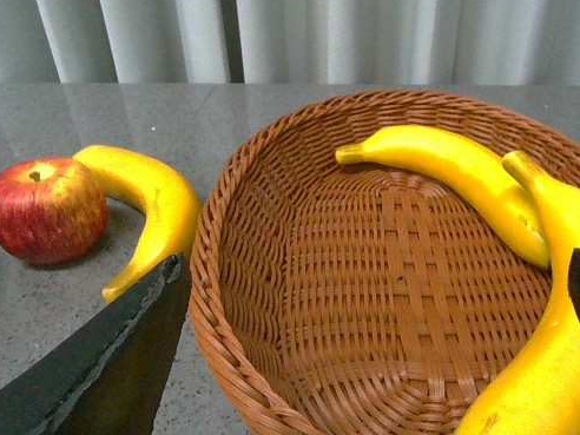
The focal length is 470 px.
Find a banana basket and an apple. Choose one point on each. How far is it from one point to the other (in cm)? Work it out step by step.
Banana basket: pixel (358, 302), depth ≈ 28.2 cm
Apple: pixel (45, 204), depth ≈ 29.9 cm
Difference in the image plane ≈ 20.8 cm
Depth difference = 29.9 - 28.2 = 1.7 cm
Straight-line distance = sqrt(difference in the image plane^2 + depth difference^2) = sqrt(20.8^2 + 1.7^2) = 20.9 cm
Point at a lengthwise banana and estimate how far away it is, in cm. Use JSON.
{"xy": [551, 393], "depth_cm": 18.1}
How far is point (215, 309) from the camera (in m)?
0.206
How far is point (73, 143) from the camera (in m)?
0.482
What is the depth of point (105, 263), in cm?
32.6
